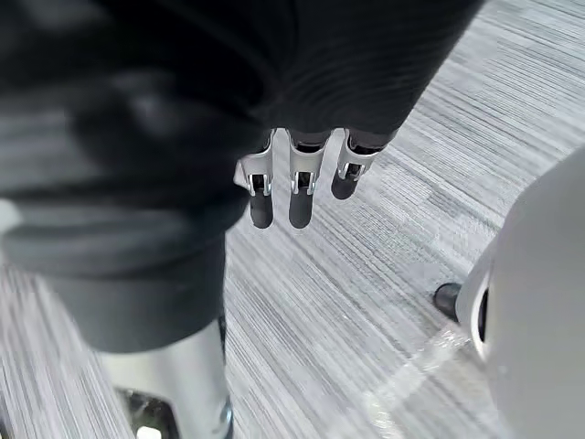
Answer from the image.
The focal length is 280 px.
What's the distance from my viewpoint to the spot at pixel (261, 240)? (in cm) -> 67 cm
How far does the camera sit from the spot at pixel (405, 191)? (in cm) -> 55 cm
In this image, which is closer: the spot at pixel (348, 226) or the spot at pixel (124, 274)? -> The spot at pixel (124, 274)
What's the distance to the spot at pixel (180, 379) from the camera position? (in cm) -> 6 cm
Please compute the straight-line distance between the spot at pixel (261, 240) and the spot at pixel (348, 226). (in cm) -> 21 cm
